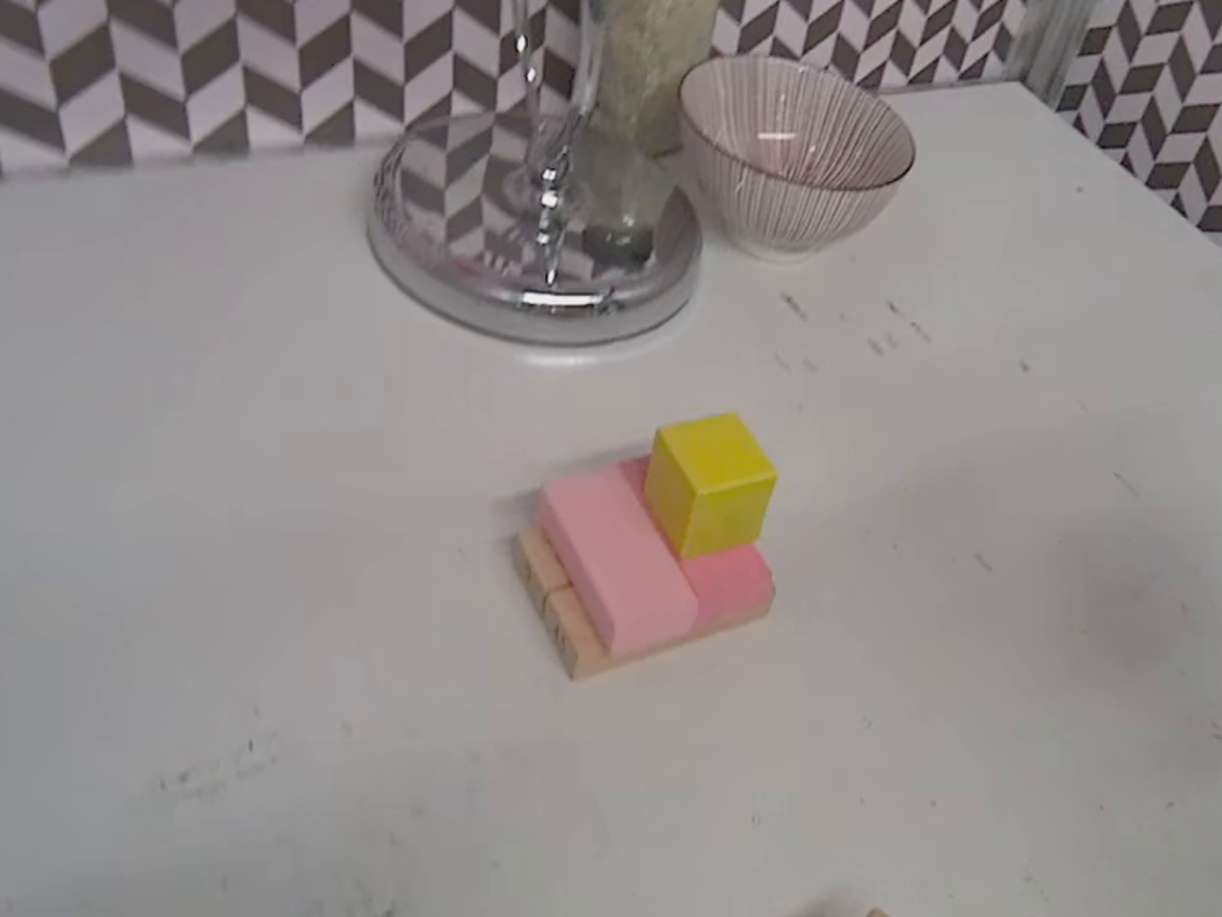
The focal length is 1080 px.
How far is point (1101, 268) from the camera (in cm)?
62.0
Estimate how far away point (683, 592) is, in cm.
35.3
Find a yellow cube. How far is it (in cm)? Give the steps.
Pixel: (704, 471)
Edge pixels: (646, 498), (774, 473)
Apparent span = sqrt((774 - 646)^2 + (498 - 473)^2) = 130 px
Real span: about 4.2 cm
Distance = focal length * real span / apparent span = 1080 * 4.2 / 130 = 34.9 cm
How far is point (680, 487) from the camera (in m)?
0.348
